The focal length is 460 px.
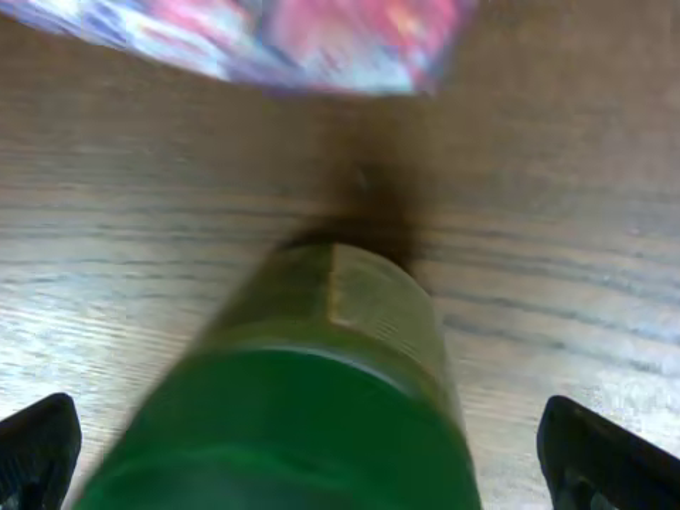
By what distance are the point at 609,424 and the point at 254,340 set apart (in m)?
0.063

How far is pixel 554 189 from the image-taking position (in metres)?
0.125

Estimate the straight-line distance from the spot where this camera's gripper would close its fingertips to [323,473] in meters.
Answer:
0.035

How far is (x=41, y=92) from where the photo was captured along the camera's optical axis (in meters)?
0.130

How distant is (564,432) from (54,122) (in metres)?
0.154

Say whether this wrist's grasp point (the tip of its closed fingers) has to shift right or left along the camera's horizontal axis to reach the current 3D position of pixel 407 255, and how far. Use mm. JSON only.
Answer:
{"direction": "right", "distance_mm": 27}

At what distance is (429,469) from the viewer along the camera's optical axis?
72 mm

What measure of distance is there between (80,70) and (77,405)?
12.1 cm

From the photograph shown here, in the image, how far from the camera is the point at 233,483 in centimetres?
5.7

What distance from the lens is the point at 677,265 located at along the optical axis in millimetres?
128

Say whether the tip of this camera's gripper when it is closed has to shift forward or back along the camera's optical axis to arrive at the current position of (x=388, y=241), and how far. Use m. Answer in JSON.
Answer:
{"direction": "forward", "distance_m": 0.039}

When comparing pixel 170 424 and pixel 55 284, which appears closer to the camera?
pixel 170 424

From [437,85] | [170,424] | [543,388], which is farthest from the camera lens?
[543,388]

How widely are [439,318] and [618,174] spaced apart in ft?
0.195

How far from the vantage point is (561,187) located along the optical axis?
0.409ft

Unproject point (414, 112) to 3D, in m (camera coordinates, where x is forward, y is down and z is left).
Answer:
(0.122, -0.037, -0.019)

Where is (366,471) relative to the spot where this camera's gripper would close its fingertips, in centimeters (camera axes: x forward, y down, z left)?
(-3.1, -0.5, -1.1)

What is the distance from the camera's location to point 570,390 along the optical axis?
0.468 ft

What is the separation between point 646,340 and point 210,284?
12.8 cm

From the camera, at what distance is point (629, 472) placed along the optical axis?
73 mm

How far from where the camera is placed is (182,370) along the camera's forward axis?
7.8 cm

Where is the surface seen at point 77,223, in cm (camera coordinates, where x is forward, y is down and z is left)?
(14.2, -1.0, 8.5)

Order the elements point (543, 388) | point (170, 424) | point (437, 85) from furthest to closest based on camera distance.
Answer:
point (543, 388), point (437, 85), point (170, 424)

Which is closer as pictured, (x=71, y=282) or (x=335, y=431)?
(x=335, y=431)

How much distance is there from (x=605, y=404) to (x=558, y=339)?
2.6 cm

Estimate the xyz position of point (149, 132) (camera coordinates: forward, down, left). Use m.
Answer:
(0.130, -0.036, 0.056)
